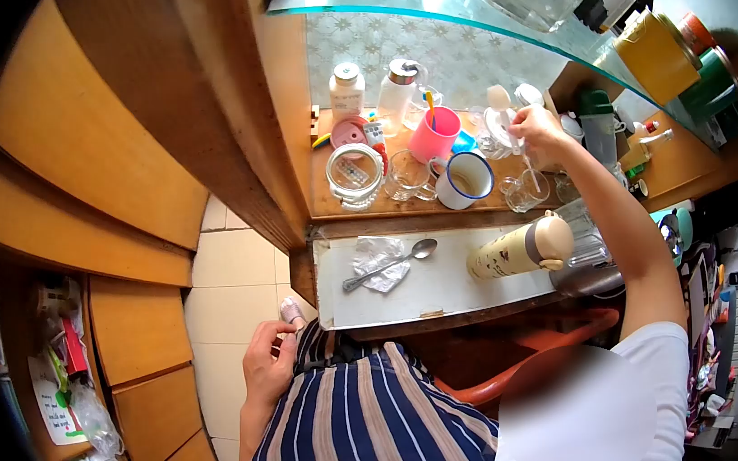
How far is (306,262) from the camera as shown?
467mm

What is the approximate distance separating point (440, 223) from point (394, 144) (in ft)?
0.570

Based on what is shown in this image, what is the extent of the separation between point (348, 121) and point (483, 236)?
0.336 metres

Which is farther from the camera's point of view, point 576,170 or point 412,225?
point 412,225

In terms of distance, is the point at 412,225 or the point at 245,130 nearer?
the point at 245,130

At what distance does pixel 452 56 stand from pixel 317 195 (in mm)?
343

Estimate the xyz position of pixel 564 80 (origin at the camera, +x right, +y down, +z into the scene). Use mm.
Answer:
(374, -298, 382)

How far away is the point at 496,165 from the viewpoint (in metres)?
0.525

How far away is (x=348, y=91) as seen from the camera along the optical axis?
0.420 metres

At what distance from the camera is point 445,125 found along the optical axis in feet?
1.440

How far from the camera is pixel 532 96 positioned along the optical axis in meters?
0.434

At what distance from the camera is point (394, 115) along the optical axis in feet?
1.516

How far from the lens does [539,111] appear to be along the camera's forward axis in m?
0.343

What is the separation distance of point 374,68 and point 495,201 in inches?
13.38

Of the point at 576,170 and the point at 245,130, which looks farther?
the point at 576,170

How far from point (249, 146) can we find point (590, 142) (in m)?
0.633

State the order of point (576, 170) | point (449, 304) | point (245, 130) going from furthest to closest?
point (449, 304) > point (576, 170) > point (245, 130)

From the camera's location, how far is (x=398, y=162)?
0.493 metres

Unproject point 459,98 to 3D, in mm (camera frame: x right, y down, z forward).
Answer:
(192, -287, 528)

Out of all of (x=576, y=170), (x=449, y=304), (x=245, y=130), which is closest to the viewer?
(x=245, y=130)

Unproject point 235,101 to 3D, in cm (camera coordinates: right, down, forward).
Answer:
(-7.4, -6.9, 12.7)

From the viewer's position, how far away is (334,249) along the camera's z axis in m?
0.470

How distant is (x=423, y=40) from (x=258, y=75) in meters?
0.343
